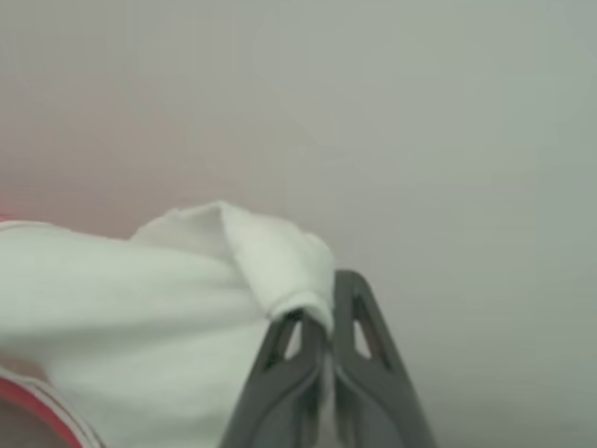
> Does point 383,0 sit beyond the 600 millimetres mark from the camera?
no
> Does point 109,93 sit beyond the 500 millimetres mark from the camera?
no
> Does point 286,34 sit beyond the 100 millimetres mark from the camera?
yes
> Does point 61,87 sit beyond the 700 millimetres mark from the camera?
no
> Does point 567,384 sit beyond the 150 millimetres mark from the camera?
yes
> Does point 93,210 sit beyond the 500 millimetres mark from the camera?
no
